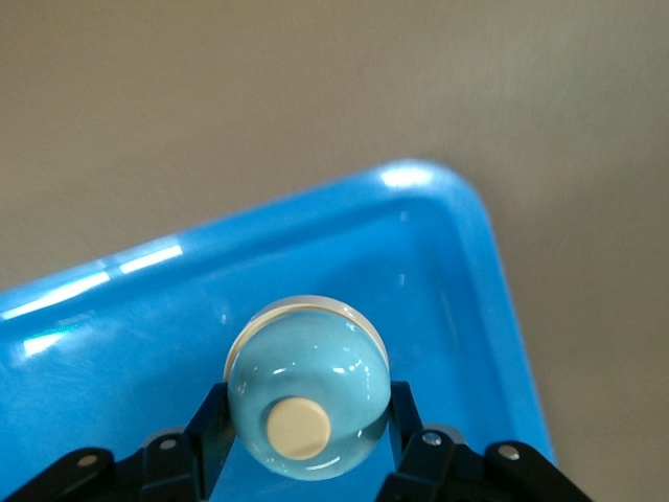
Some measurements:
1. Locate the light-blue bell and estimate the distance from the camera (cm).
<308, 388>, 12.3 cm
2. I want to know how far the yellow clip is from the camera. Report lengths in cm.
not in frame
